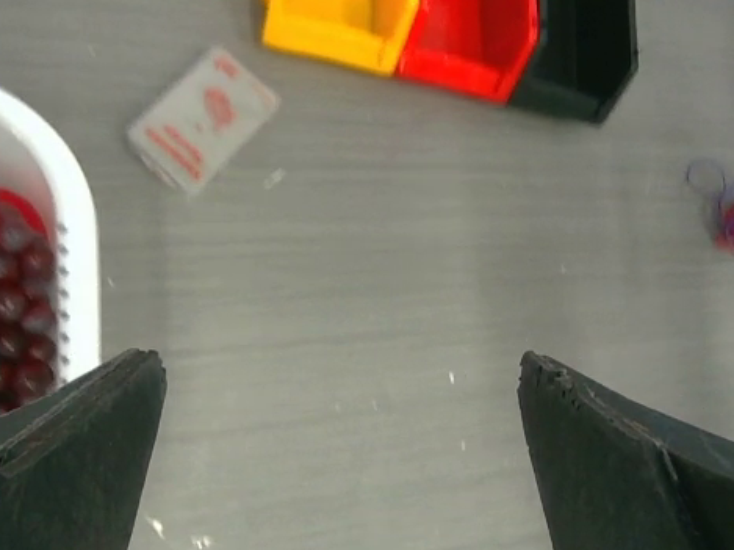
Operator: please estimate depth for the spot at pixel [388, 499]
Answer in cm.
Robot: 52.7
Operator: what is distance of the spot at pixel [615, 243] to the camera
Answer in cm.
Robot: 67.0
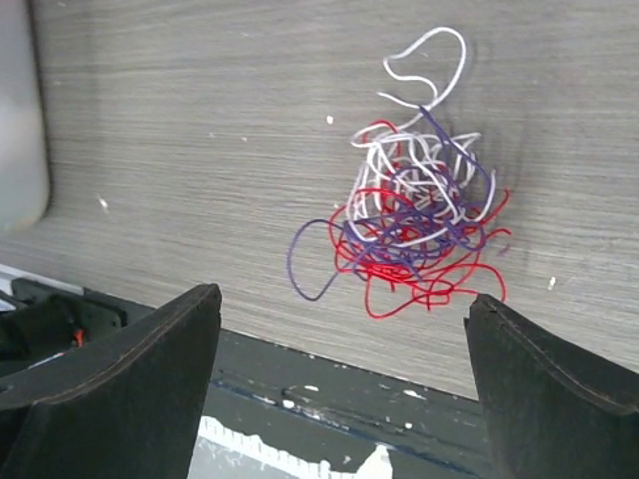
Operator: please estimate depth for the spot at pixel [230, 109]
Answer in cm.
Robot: 41.4
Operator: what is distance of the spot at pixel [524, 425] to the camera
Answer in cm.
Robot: 9.7
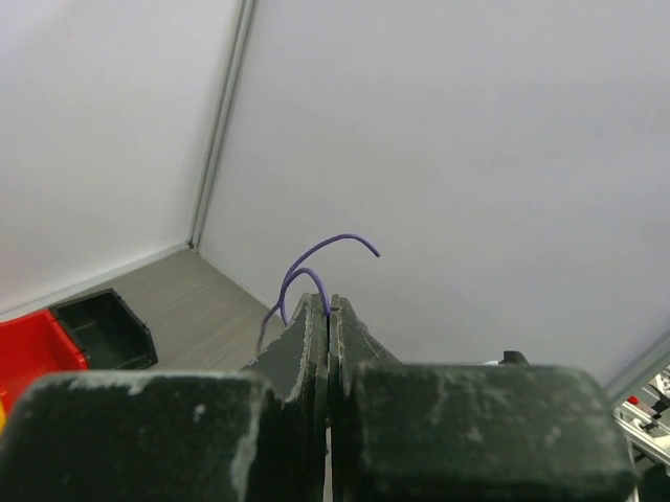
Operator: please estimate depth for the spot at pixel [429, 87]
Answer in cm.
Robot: 75.5
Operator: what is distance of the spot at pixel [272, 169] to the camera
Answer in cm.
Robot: 98.7
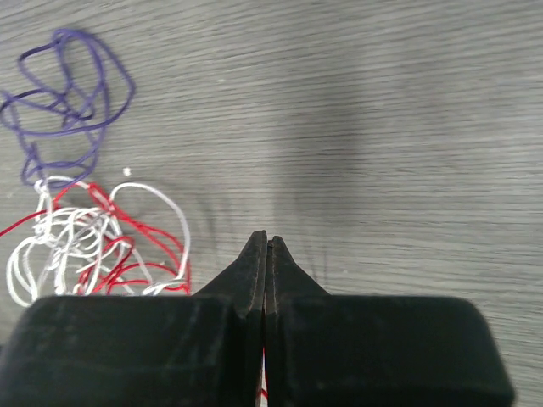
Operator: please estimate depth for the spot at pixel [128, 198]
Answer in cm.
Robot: 20.0
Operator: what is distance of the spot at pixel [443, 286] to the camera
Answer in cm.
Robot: 15.7
